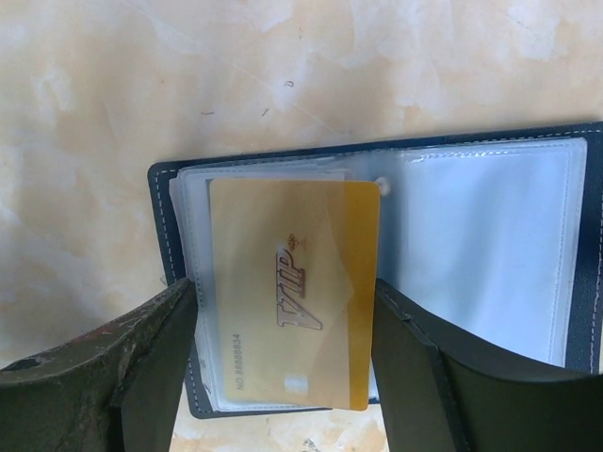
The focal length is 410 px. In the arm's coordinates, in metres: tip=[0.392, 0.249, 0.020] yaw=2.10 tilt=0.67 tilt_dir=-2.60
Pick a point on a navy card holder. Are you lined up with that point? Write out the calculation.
Navy card holder: pixel (594, 236)
Going straight down, the gripper lands at: (281, 284)
Offset right in the picture ≈ 0.114 m
Offset up in the picture ≈ 0.018 m
Picture right, in the arm's axes = (cos(yaw), sin(yaw)) = (cos(2.10), sin(2.10)) = (-0.505, 0.863)
Picture up, in the arm's axes = (-sin(yaw), cos(yaw)) = (-0.863, -0.505)
Move = offset right × picture right + offset up × picture up = 0.114 × (-0.505, 0.863) + 0.018 × (-0.863, -0.505) = (-0.073, 0.089) m
Target = tip + move = (0.392, 0.249) + (-0.073, 0.089) = (0.319, 0.338) m
Length of the move = √((-0.073)² + 0.089²) = 0.115 m
Lined up (within 0.02 m)? 0.115 ≥ 0.02, so no
